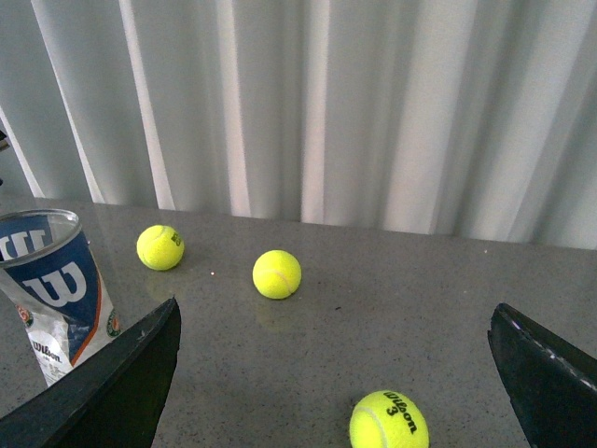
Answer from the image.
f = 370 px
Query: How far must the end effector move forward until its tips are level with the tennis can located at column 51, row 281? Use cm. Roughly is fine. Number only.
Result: 13
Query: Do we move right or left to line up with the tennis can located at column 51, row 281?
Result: left
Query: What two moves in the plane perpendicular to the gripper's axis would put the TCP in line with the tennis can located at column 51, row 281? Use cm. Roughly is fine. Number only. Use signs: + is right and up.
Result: [-19, -10]
